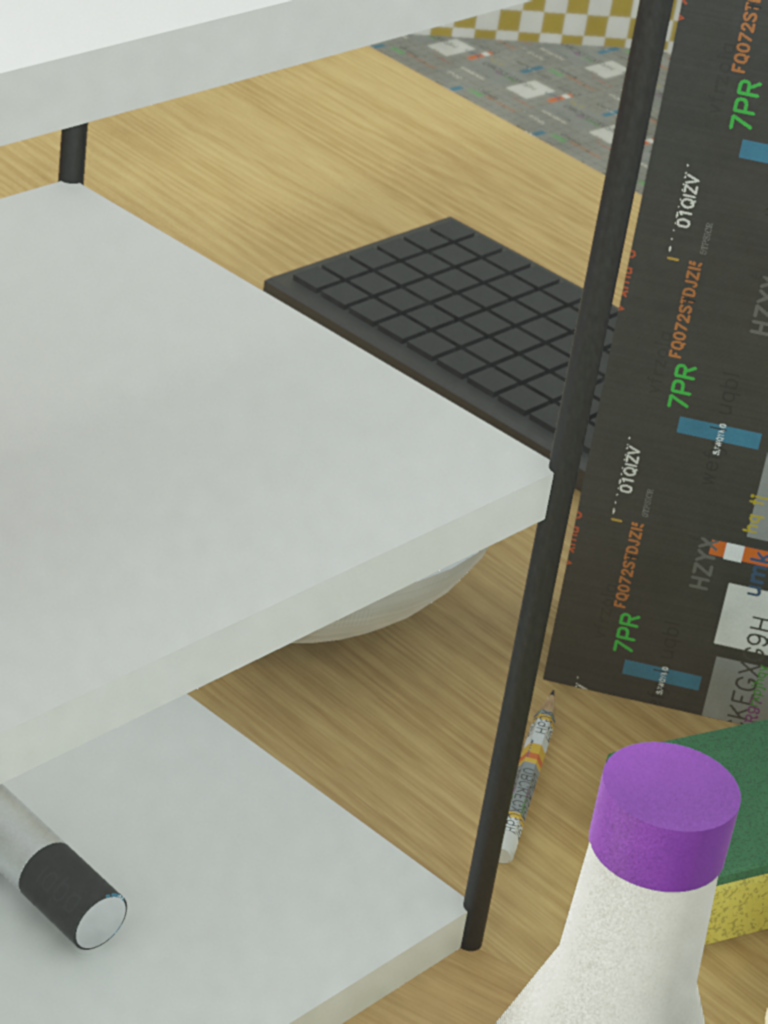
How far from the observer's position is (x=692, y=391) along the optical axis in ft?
2.881

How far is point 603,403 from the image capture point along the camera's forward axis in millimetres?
888

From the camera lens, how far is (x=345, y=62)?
1.445 meters

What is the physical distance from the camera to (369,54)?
4.790ft

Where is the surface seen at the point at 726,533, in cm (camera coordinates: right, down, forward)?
(12.5, 0.8, 90.5)

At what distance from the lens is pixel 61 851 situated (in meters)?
0.780

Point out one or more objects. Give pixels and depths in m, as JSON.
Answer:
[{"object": "pencil", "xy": [528, 775], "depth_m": 0.892}]

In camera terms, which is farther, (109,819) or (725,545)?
(725,545)

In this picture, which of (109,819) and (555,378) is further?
(555,378)

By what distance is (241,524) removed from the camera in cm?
67.7

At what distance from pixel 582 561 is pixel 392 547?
25.7 centimetres

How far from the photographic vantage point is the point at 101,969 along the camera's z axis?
30.24 inches

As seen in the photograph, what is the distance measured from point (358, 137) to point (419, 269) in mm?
187

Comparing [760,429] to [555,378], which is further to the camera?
[555,378]

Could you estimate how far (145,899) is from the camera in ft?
2.616

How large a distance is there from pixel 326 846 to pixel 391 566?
0.180 m

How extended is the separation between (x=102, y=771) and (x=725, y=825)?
366 millimetres

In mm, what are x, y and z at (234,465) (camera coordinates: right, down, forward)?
(-42, -13, 702)
